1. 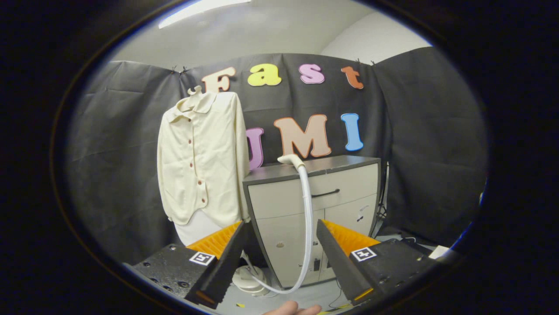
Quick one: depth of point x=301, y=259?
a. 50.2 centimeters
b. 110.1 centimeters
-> a
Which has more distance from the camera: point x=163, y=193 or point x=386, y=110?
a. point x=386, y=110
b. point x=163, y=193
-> a
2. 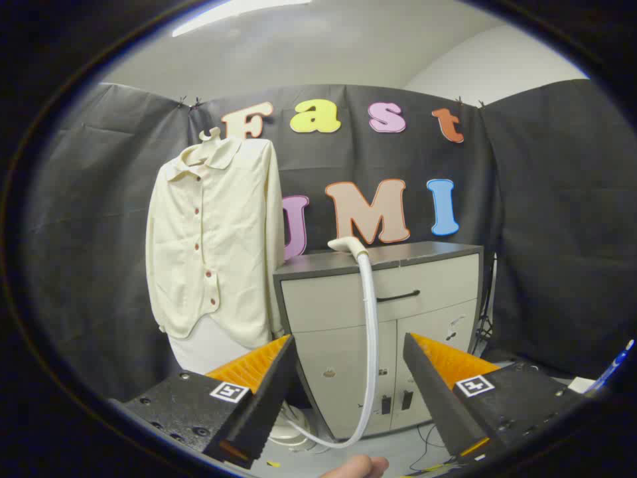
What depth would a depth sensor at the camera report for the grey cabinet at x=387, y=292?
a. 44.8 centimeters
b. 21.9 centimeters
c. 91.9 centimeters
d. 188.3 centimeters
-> a
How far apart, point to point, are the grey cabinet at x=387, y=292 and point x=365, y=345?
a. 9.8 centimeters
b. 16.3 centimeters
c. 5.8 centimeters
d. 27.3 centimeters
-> b
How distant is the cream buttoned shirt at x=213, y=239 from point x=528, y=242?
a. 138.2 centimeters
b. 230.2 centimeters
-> a
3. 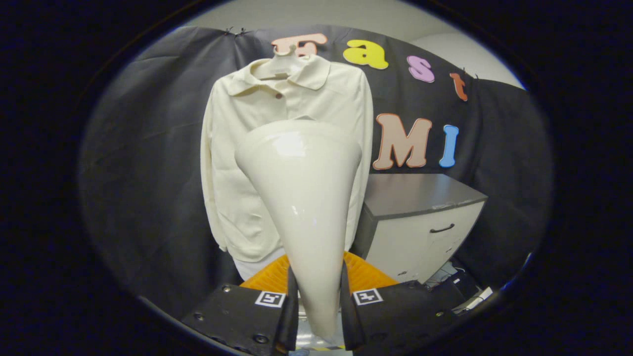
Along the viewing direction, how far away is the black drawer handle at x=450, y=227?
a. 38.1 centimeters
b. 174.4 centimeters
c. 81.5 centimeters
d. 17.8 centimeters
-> a
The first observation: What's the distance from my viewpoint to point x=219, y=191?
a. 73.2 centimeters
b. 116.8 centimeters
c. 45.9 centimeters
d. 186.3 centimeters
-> c
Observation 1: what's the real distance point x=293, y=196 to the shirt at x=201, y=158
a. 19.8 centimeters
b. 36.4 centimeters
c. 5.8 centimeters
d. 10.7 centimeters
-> b
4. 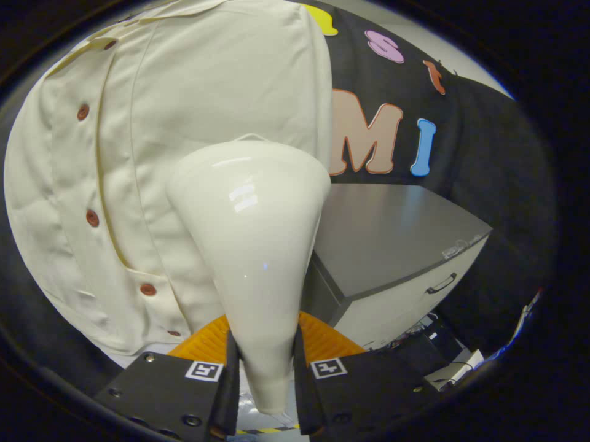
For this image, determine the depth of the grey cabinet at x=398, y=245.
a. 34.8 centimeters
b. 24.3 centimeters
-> b
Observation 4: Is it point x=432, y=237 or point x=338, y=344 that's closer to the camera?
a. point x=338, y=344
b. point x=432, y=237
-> a
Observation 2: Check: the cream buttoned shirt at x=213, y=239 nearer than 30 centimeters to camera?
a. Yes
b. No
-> b
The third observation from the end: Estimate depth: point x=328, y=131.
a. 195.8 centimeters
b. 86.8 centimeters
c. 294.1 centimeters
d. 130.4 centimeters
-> b
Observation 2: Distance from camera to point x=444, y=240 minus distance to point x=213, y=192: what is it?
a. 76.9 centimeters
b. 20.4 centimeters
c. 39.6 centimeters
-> c
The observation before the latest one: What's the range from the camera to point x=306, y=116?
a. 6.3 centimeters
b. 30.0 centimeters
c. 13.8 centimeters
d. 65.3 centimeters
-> b
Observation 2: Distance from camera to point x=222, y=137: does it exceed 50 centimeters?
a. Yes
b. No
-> a
